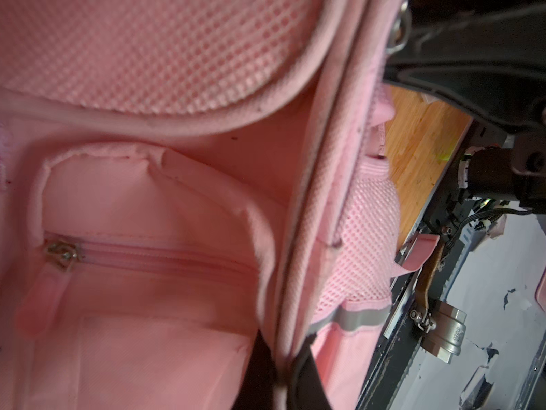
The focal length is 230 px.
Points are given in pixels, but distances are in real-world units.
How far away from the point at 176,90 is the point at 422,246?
0.34 metres

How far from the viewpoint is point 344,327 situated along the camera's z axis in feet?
0.40

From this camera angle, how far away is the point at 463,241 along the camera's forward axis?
342mm

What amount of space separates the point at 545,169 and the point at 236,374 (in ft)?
0.49

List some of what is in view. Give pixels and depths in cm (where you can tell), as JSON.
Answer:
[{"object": "inner pocket zip", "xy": [64, 250], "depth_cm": 9.2}, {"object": "student bag", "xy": [159, 89], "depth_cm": 5.2}, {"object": "mesh side pocket", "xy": [365, 249]}]

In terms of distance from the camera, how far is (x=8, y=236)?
0.292 feet

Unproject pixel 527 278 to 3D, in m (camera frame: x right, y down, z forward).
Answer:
(0.496, 0.134, 0.435)

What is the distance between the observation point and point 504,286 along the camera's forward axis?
15.94 inches

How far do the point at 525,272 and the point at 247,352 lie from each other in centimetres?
59.9

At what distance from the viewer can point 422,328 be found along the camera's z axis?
300mm

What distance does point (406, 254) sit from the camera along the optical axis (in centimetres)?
30.3

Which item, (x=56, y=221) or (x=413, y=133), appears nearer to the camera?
(x=56, y=221)

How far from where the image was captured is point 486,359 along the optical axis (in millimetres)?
410

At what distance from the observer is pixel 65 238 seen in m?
0.09

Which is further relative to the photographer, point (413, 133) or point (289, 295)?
point (413, 133)

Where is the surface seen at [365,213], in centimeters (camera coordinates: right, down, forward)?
(4.3, 0.3, 10.5)

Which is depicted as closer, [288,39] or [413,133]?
[288,39]

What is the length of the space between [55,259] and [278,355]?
91 millimetres
